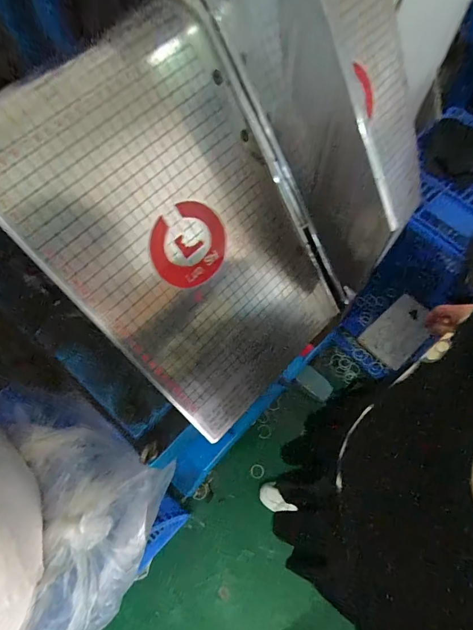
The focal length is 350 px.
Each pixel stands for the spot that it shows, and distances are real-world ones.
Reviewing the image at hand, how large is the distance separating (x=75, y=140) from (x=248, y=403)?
300 mm

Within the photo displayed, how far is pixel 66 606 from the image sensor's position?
47.6cm

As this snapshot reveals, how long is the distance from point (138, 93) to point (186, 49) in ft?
0.20

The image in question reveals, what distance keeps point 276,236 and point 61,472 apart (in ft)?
1.81

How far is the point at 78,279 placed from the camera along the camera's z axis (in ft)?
0.97

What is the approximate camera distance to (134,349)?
1.070 ft

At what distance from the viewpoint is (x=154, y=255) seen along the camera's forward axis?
330 millimetres

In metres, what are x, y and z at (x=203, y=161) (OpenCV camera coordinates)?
(-0.031, -0.136, 0.346)

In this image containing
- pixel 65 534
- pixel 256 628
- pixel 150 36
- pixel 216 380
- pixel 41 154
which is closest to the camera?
pixel 41 154

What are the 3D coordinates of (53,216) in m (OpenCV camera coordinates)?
(-0.143, -0.073, 0.283)

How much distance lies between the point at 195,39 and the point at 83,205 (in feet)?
0.57

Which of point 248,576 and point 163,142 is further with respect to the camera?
point 248,576

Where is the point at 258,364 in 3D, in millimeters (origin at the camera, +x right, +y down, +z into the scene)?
(26, 64, 412)

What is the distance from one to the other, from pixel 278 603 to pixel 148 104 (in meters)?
1.28

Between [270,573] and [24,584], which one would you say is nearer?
[24,584]

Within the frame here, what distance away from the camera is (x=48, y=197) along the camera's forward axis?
0.28 m

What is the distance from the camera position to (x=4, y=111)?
270 millimetres

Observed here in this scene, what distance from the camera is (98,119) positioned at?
29.8 centimetres

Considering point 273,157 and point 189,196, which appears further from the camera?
point 273,157

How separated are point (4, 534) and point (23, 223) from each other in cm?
39.8

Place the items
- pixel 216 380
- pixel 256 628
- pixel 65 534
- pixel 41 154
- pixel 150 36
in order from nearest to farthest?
pixel 41 154 → pixel 150 36 → pixel 216 380 → pixel 65 534 → pixel 256 628

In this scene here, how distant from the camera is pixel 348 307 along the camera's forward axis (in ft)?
1.56

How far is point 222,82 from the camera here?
1.131ft
